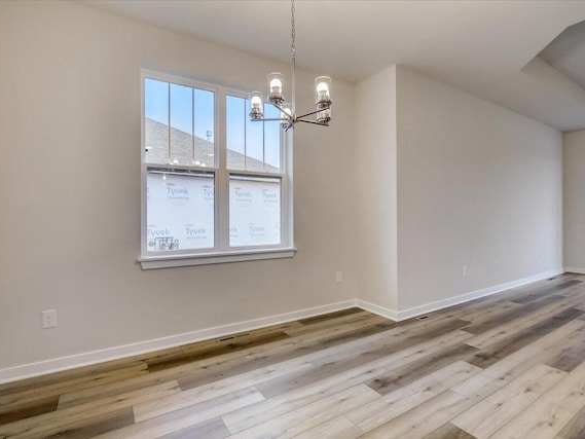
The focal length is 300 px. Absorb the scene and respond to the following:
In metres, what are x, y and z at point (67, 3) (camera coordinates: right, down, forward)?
(-1.71, -1.64, 2.25)

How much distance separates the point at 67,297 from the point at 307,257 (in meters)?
2.20

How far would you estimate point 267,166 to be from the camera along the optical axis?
3.26 meters

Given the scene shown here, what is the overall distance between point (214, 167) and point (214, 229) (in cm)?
62

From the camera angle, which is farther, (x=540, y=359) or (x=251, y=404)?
(x=540, y=359)

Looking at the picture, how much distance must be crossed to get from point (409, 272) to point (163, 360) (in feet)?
8.55

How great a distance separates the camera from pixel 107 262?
7.83ft

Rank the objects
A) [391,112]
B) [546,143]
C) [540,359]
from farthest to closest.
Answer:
1. [546,143]
2. [391,112]
3. [540,359]

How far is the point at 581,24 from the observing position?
2870mm

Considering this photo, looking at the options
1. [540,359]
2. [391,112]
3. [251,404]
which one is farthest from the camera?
[391,112]

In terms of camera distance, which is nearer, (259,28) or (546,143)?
(259,28)

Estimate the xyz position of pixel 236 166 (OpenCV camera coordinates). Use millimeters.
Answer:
(-571, -549, 3061)

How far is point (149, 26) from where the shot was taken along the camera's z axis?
255 cm

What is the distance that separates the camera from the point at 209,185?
2918 mm

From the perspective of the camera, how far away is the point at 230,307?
9.59 ft

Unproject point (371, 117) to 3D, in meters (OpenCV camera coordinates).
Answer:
(0.93, -1.20, 3.54)

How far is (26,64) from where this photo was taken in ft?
6.98

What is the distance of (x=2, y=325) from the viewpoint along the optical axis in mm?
2065

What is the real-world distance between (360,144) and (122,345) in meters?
3.23

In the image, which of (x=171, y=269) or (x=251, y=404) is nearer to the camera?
(x=251, y=404)

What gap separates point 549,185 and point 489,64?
3406mm

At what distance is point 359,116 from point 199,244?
7.97 feet

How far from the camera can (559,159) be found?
5689 millimetres
